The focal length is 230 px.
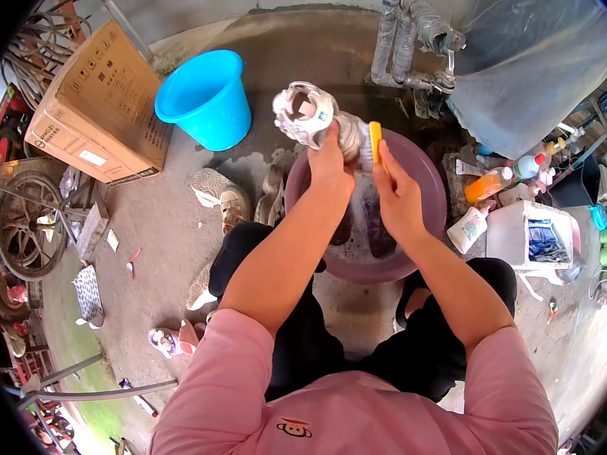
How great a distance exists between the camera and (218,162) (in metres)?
0.871

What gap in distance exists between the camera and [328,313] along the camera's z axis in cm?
72.6

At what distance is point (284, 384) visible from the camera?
0.305 m

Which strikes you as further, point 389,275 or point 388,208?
point 389,275

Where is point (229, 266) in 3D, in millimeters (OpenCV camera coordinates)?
(-102, 54, 305)

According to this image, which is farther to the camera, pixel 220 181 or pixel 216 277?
pixel 220 181

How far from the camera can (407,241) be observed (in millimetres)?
268

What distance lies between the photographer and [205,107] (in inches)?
23.00

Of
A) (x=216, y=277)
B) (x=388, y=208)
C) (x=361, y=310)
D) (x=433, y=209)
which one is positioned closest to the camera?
(x=388, y=208)

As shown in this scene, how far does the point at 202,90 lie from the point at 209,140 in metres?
0.225

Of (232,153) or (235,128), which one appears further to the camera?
(232,153)

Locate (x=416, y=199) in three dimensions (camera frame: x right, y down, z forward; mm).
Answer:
(142, -35, 268)

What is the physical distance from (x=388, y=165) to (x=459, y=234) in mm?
390

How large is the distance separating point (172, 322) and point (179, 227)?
389 millimetres

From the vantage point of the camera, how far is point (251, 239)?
30.8cm

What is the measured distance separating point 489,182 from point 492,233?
159 mm

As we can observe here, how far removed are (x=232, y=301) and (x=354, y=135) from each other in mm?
260

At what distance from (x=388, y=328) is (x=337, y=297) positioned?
0.698 feet

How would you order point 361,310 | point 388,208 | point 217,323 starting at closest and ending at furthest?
point 217,323
point 388,208
point 361,310

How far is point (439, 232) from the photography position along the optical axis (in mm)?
563

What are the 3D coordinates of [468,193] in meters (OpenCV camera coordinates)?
(0.458, -0.093, 0.523)

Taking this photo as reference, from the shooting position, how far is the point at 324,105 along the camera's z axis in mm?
261

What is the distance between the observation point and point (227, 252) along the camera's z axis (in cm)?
31.0
